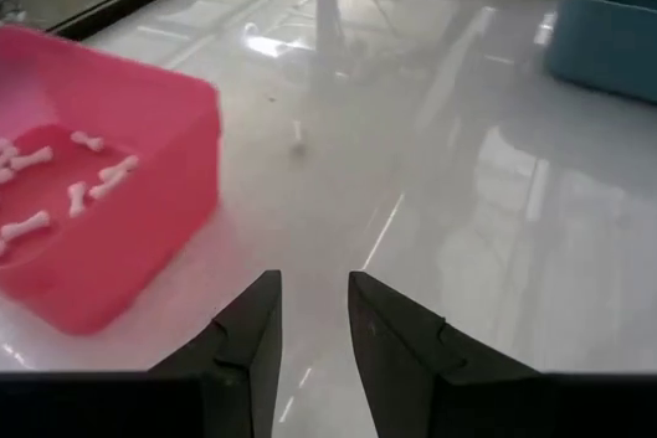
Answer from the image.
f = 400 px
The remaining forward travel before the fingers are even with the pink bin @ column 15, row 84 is 0.184 metres.
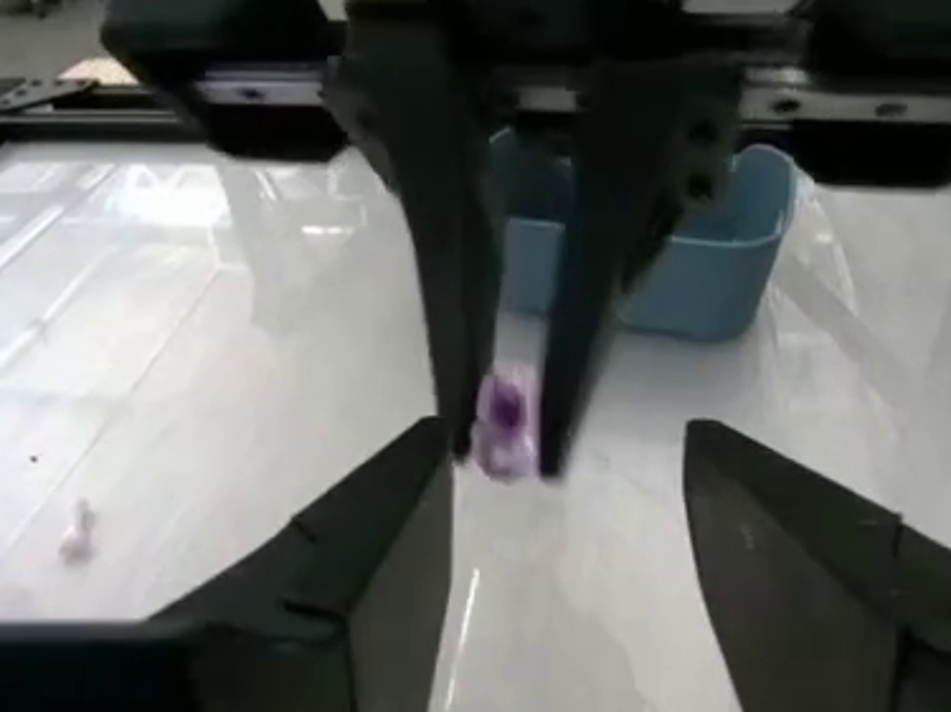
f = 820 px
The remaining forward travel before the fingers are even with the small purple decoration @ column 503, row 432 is 0.046 metres.
